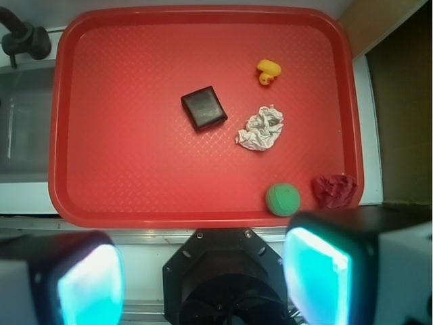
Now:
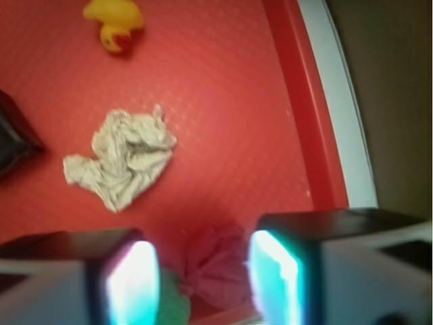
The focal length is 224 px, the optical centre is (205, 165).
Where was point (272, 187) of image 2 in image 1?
[324, 166]
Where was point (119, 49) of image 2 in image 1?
[267, 83]
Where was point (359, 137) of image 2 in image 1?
[376, 152]
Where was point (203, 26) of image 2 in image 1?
[303, 80]
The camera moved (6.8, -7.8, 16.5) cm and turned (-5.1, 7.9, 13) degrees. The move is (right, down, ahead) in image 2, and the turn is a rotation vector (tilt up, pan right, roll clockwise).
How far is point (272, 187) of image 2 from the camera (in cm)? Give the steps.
Match in image 1: (324, 166)
Lens distortion: small
Corrected for the turn = (324, 166) rotated by (5.1, -7.9, -13) degrees = (283, 125)
Shift in y = 125 - 187 = -62 px
Pixels from centre = 125 - 165 = -40 px
Depth = (focal length · move down - pixels from centre · move ahead) / shift = (224 · (-7.8) - (-40) · 16.5) / (-62) = (-1747.2 - (-660)) / (-62) = -1087.2 / (-62) = 17.5 cm
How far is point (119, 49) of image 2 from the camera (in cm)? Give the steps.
Match in image 1: (267, 83)
Lens distortion: too large to triangulate
Depth by eye ≈ 14.8 cm
